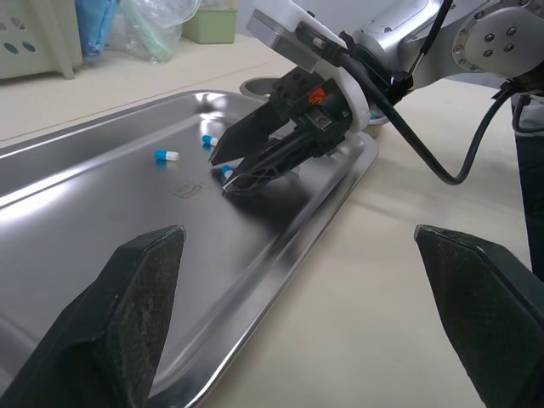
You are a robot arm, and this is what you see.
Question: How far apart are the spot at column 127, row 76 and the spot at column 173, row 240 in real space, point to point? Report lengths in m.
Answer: around 0.437 m

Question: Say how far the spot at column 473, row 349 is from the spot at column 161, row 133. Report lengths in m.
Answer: around 0.306 m

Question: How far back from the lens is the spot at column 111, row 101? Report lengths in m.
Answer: around 0.373 m

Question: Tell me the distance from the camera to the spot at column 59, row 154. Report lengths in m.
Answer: around 0.249 m

